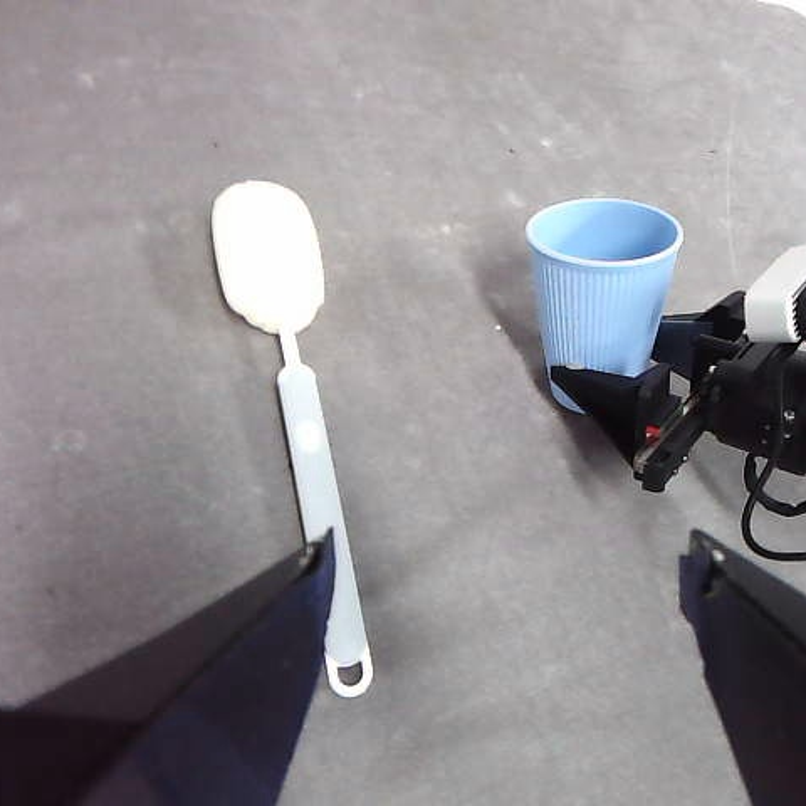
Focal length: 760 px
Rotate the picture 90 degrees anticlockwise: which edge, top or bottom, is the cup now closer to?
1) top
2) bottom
1) top
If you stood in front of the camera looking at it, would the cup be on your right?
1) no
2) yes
1) no
